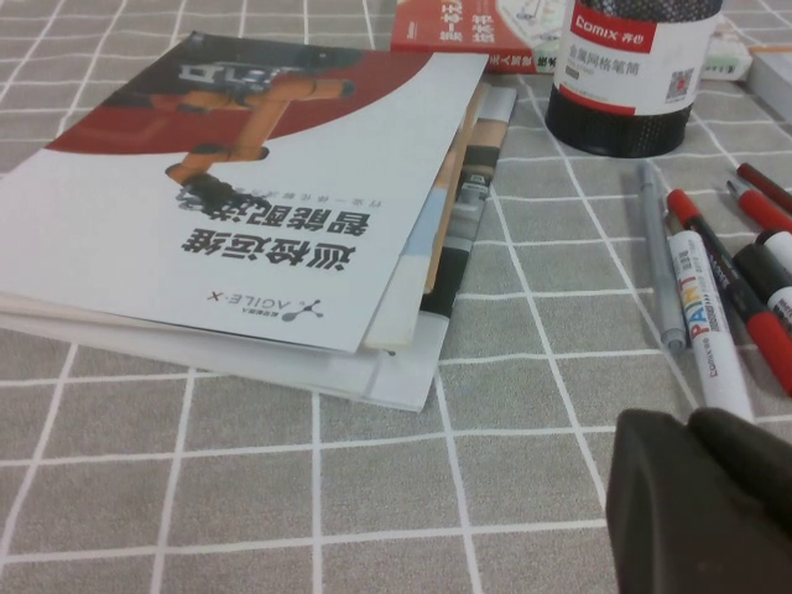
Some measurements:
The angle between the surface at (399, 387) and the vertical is 85 degrees.
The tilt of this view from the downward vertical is 50 degrees.
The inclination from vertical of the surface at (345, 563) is 90 degrees.
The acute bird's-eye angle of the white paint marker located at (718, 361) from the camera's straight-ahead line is 6 degrees.
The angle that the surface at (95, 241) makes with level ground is 2 degrees.
